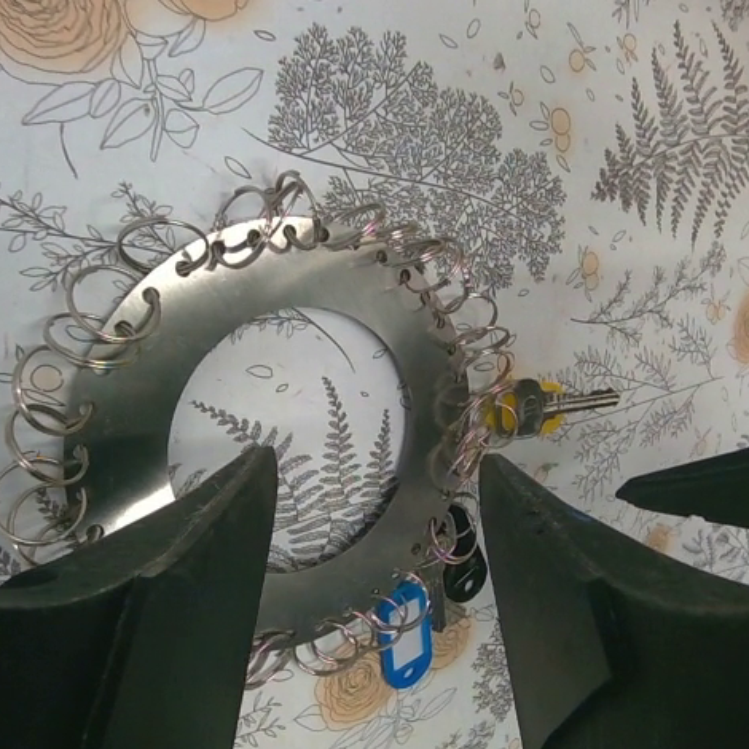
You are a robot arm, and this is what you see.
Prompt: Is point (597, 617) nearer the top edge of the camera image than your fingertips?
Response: No.

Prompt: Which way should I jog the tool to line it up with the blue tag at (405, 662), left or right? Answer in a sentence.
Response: To center on the blue tag at (405, 662), the arm must translate right.

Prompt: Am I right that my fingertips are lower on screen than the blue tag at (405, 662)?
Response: No.

